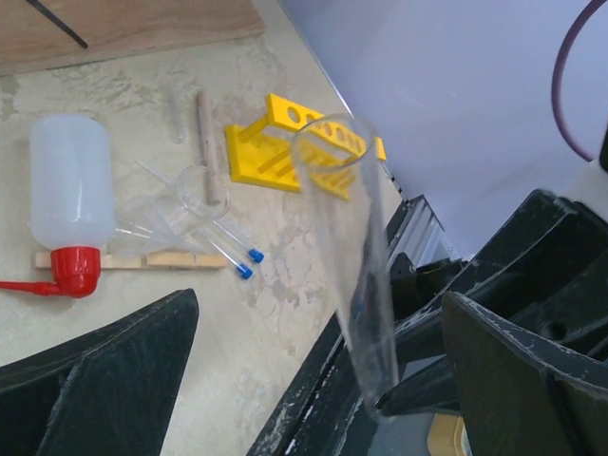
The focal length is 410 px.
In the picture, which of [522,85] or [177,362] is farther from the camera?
[522,85]

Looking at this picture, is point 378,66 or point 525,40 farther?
point 378,66

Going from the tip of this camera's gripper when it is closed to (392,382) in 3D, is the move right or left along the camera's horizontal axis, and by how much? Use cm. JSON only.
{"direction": "right", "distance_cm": 3.4}

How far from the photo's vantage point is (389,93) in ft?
2.638

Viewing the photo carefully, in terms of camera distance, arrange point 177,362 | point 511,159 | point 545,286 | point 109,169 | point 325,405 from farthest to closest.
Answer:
1. point 511,159
2. point 325,405
3. point 109,169
4. point 545,286
5. point 177,362

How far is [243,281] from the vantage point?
48.8 cm

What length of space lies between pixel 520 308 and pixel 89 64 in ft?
1.525

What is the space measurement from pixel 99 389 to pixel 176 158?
0.421 meters

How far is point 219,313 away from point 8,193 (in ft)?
0.714

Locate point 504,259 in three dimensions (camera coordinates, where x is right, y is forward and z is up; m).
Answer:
(0.095, 0.187, -0.015)

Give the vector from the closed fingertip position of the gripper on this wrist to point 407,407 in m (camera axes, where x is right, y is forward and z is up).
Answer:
(0.039, 0.024, -0.052)

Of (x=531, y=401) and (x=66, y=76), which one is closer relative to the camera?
(x=531, y=401)

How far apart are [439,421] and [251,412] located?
357 mm

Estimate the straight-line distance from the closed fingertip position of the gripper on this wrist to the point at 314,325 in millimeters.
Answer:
412

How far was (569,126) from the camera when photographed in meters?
0.681

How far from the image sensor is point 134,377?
10.3cm

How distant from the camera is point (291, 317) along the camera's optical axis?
1.714 ft

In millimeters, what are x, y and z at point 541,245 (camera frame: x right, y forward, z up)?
(111, 182, -8)

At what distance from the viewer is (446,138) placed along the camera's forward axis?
0.794m

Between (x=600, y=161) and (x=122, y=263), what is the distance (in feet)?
1.242

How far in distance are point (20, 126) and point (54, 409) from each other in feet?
1.263

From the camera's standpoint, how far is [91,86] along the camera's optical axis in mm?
438

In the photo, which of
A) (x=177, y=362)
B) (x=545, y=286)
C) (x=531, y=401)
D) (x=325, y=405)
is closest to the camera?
(x=531, y=401)

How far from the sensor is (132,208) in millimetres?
424

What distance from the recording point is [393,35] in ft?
2.442

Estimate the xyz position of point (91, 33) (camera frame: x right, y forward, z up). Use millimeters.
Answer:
(-219, 443, 202)

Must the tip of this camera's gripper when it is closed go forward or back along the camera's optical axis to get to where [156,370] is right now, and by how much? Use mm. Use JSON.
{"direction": "back", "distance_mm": 33}
